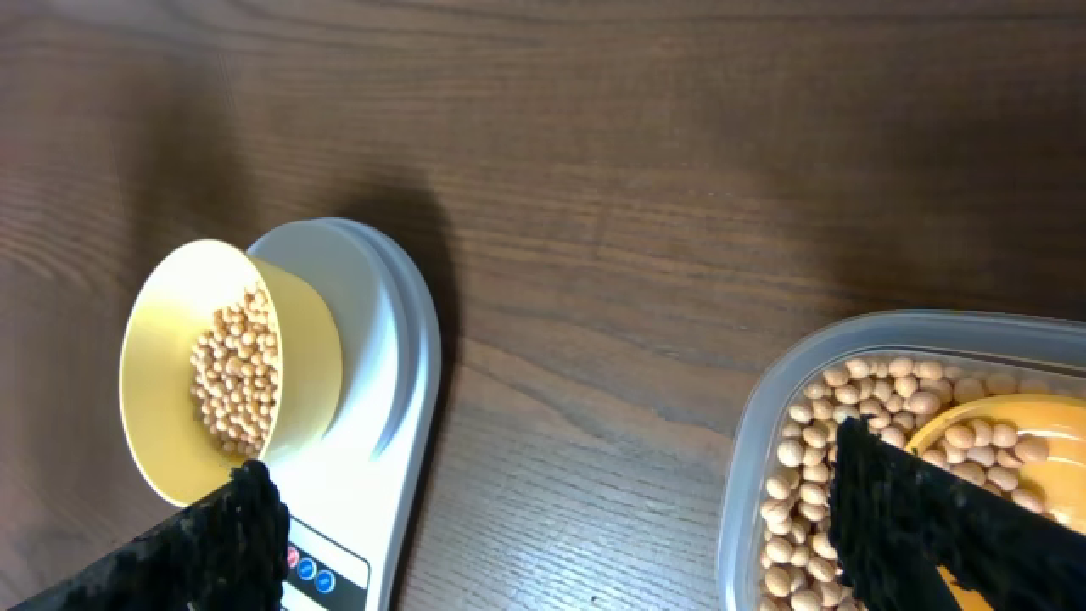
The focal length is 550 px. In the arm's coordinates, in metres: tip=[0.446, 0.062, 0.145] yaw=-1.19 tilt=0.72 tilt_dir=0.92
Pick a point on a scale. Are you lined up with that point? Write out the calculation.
Scale: pixel (345, 481)
Where the gripper would land if lowered straight down: (688, 441)
Gap right in the image ≈ -0.167 m
Gap up in the image ≈ -0.025 m
Image right, in the arm's axes = (cos(yaw), sin(yaw)) = (cos(-1.19), sin(-1.19)) = (0.372, -0.928)
Image up, in the arm's axes = (-sin(yaw), cos(yaw)) = (0.928, 0.372)
Move = gap right · image right + gap up · image up = -0.167 · (0.372, -0.928) + (-0.025) · (0.928, 0.372) = (-0.085, 0.146) m
Goal = tip + move = (0.446, 0.062) + (-0.085, 0.146) = (0.361, 0.208) m
Length of the move = √((-0.085)² + 0.146²) = 0.169 m
Lined up (within 0.02 m)? 0.169 ≥ 0.02, so no
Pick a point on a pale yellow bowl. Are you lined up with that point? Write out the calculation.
Pale yellow bowl: pixel (197, 280)
Where the gripper would land if lowered straight down: (688, 441)
Gap right in the image ≈ -0.222 m
Gap up in the image ≈ 0.074 m
Image right, in the arm's axes = (cos(yaw), sin(yaw)) = (cos(-1.19), sin(-1.19)) = (0.372, -0.928)
Image up, in the arm's axes = (-sin(yaw), cos(yaw)) = (0.928, 0.372)
Move = gap right · image right + gap up · image up = -0.222 · (0.372, -0.928) + 0.074 · (0.928, 0.372) = (-0.014, 0.234) m
Goal = tip + move = (0.446, 0.062) + (-0.014, 0.234) = (0.432, 0.296) m
Length of the move = √((-0.014)² + 0.234²) = 0.234 m
Lined up (within 0.02 m)? 0.234 ≥ 0.02, so no
